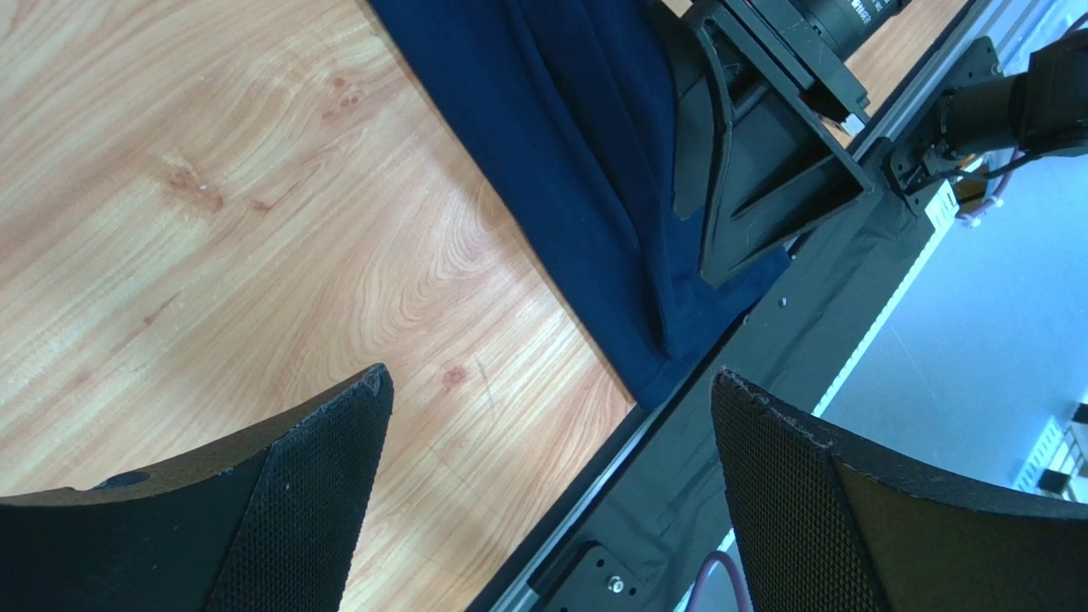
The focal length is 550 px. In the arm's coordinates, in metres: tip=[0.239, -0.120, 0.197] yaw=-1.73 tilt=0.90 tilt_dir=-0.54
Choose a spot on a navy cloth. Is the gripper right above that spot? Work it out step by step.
Navy cloth: pixel (541, 70)
Where the gripper would land: (412, 324)
Error right in the image: about 0.077 m
Error up in the image: about 0.156 m
Image right, in the arm's axes = (cos(yaw), sin(yaw)) = (cos(-1.73), sin(-1.73)) = (-0.159, -0.987)
Image up, in the arm's axes = (-sin(yaw), cos(yaw)) = (0.987, -0.159)
Move = error right * image right + error up * image up = 0.077 * (-0.159, -0.987) + 0.156 * (0.987, -0.159) = (0.142, -0.101) m
Target = tip + move = (0.239, -0.120) + (0.142, -0.101) = (0.381, -0.221) m
Length of the move = sqrt(0.142^2 + (-0.101)^2) = 0.174 m
Lined up (within 0.02 m)? 0.174 >= 0.02, so no
